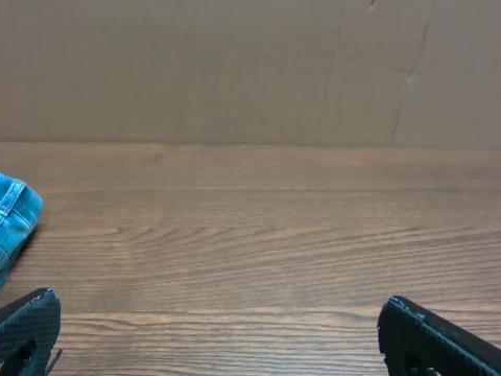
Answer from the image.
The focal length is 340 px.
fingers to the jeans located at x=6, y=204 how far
311 mm
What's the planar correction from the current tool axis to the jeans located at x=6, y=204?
left by 209 mm, down by 85 mm
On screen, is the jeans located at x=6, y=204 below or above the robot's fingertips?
above
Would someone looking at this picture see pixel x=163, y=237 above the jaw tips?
yes
